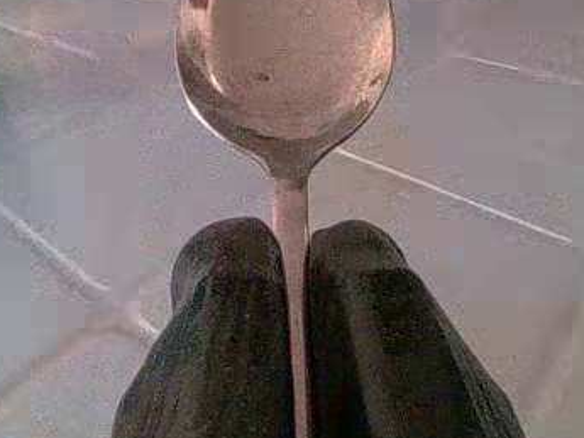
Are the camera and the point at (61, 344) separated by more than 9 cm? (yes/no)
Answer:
Yes.
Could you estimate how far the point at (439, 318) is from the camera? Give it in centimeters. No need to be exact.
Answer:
~7 cm.
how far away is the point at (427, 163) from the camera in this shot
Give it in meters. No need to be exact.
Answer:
~0.25 m.
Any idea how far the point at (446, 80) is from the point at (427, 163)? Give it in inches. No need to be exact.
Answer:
~3 in.
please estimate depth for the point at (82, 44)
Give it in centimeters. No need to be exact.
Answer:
~39 cm.
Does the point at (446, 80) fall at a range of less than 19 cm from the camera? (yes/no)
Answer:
No.
